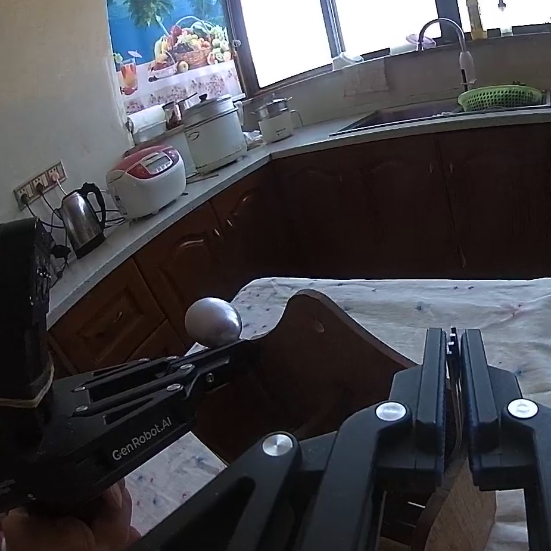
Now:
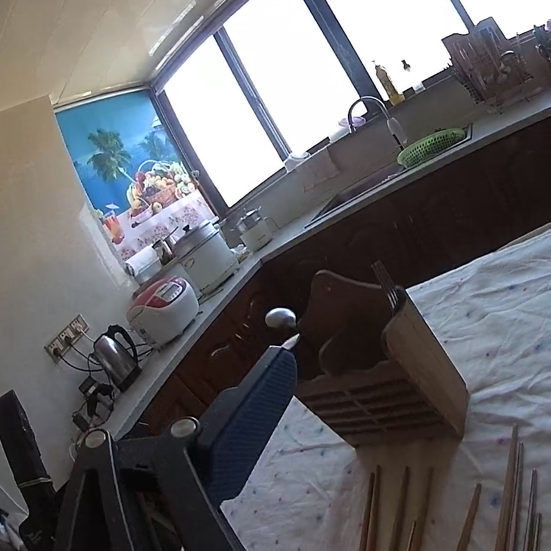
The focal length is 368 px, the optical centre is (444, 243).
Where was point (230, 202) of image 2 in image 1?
[263, 83]
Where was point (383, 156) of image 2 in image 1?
[442, 88]
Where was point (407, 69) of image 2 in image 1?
[501, 8]
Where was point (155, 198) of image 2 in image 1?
[184, 56]
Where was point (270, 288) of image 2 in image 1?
[269, 188]
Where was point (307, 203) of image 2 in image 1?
[342, 109]
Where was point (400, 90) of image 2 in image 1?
[485, 27]
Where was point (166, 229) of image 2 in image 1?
[185, 91]
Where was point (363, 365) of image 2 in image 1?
hidden
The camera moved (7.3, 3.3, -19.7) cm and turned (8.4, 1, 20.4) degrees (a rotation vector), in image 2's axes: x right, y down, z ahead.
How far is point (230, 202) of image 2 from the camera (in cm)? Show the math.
Same point in image 1: (263, 83)
Lens distortion: too large to triangulate
Depth by eye ≈ 223.7 cm
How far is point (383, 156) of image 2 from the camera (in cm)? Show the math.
Same point in image 1: (442, 88)
Lens distortion: too large to triangulate
Depth by eye ≈ 181.7 cm
